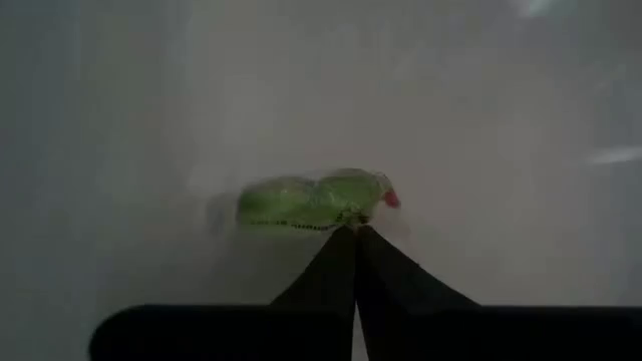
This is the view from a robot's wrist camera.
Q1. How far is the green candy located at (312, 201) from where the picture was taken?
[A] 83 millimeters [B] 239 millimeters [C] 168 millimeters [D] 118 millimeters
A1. [D] 118 millimeters

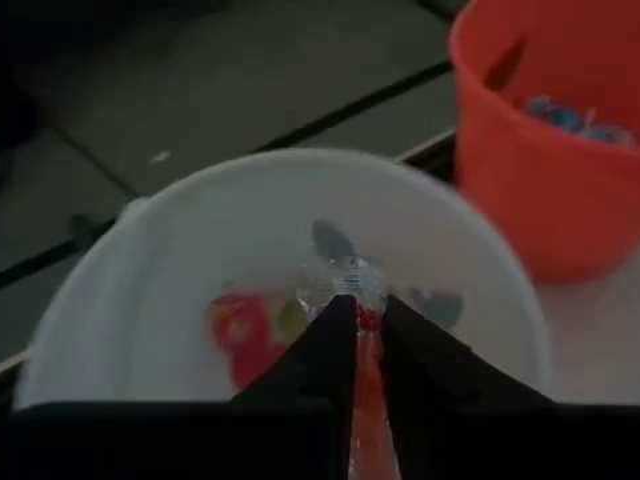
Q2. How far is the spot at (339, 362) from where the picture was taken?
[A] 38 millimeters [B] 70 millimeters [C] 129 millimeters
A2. [B] 70 millimeters

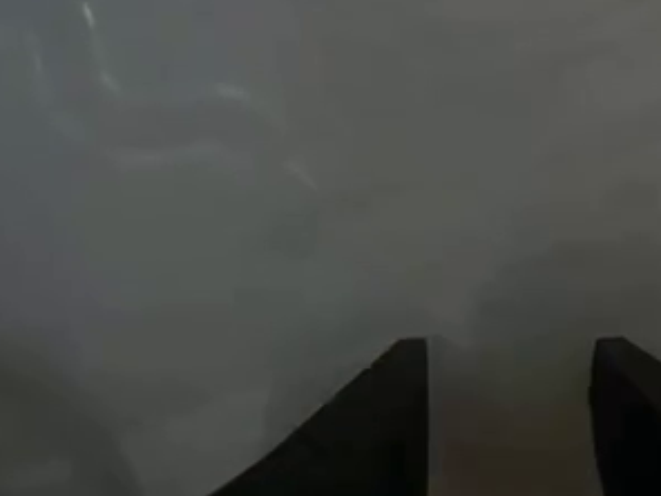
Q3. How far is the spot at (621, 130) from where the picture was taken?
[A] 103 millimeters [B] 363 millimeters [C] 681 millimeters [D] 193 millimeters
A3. [A] 103 millimeters

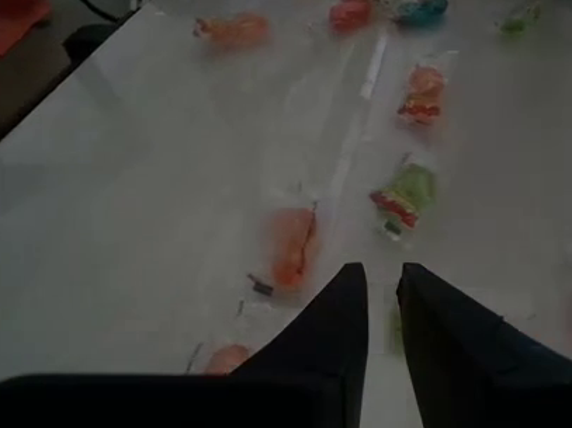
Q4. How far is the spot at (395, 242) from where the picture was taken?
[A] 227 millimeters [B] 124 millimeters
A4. [A] 227 millimeters

